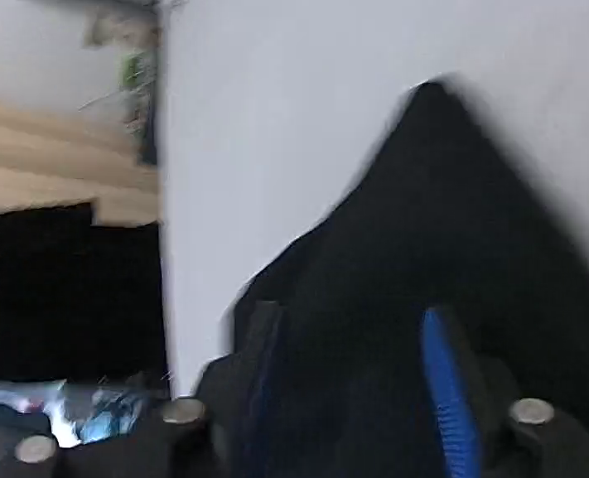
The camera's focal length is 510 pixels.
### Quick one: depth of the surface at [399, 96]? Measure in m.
0.271 metres

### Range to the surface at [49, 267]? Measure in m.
1.441 metres

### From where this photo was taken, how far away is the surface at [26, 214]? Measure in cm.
153.2 centimetres

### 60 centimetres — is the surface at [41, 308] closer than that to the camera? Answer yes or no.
no

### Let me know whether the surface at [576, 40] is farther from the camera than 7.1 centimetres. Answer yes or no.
yes

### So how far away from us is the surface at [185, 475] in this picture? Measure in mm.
78 millimetres

